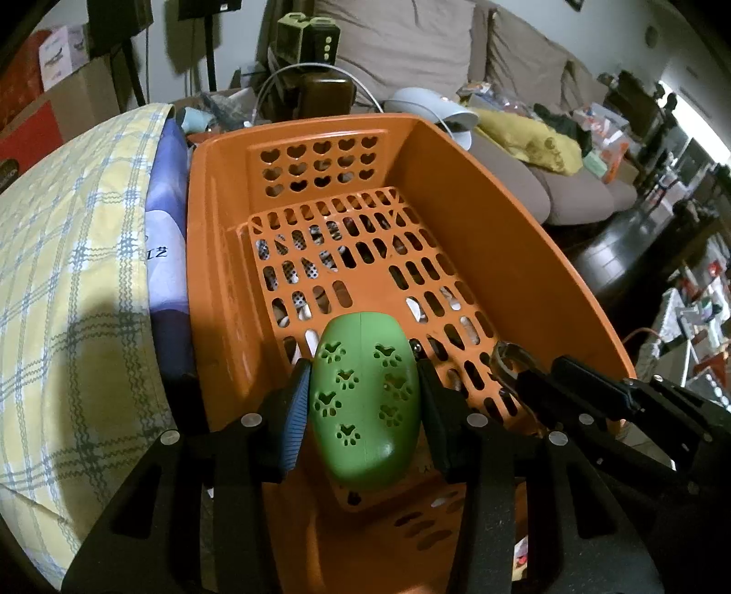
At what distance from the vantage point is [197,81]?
64.0 centimetres

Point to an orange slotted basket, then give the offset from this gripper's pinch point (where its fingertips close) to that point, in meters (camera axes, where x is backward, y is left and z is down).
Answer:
[479,220], offset (-0.094, -0.102, -0.099)

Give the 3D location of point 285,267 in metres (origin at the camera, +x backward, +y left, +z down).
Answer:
(-0.228, 0.064, -0.021)

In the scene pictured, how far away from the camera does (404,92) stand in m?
0.52

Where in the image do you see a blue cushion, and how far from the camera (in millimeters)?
[166,238], 121 millimeters

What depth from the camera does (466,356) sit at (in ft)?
0.67

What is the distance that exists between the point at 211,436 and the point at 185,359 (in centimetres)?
4.0

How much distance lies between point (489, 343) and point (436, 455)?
0.523 ft

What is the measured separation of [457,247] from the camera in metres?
0.25

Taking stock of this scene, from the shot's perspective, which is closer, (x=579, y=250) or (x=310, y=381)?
(x=310, y=381)

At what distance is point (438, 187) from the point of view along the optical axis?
0.842 feet

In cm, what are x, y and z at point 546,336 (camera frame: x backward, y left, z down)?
(-18.3, -14.1, 3.3)

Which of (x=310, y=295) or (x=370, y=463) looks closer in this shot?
(x=370, y=463)

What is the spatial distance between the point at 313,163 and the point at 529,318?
0.24 meters

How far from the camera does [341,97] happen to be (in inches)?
11.54

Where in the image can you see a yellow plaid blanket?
(68,274)

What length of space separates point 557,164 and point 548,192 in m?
0.10

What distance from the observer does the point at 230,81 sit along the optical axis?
0.70m

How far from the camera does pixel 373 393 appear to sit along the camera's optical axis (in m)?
0.09

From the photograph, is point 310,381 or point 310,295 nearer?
point 310,381
